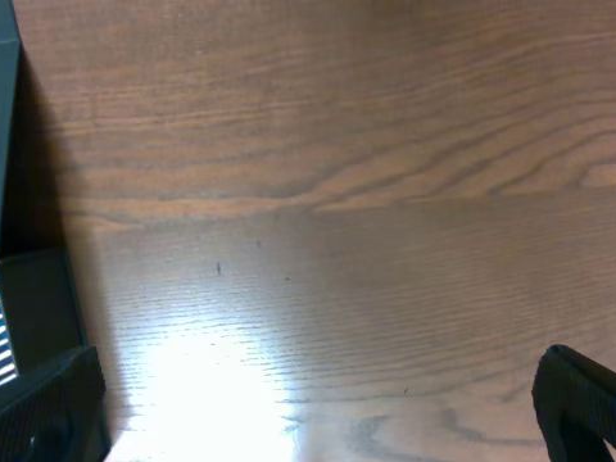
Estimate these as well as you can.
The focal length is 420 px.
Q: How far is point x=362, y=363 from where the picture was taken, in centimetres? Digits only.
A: 35.5
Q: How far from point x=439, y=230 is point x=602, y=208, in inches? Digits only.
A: 5.4
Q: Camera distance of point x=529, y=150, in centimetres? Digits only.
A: 34.4
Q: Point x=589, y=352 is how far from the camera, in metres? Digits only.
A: 0.361
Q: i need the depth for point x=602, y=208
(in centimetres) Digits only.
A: 35.0
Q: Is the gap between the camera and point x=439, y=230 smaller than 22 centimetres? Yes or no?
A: no
